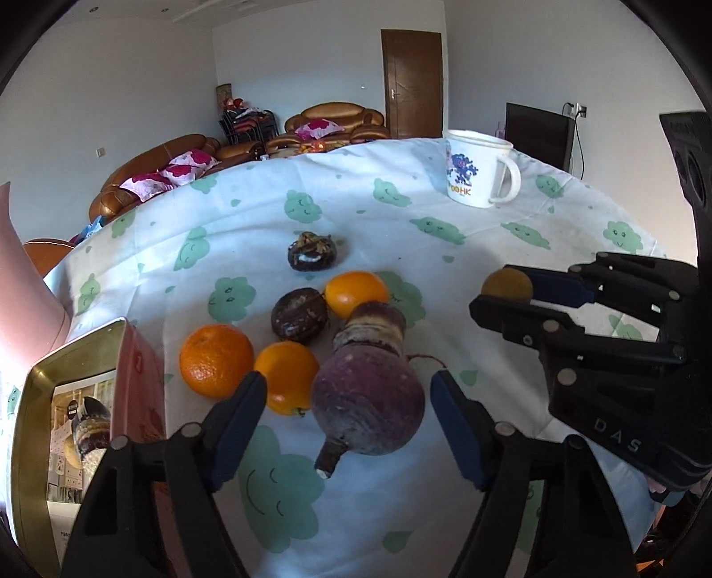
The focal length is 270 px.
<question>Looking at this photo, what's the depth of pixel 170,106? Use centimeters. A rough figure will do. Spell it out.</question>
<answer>two hundred sixteen centimetres</answer>
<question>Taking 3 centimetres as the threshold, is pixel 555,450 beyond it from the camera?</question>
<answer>yes</answer>
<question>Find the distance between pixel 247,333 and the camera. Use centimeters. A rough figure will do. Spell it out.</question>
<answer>nineteen centimetres</answer>
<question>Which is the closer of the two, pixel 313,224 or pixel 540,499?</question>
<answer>pixel 540,499</answer>
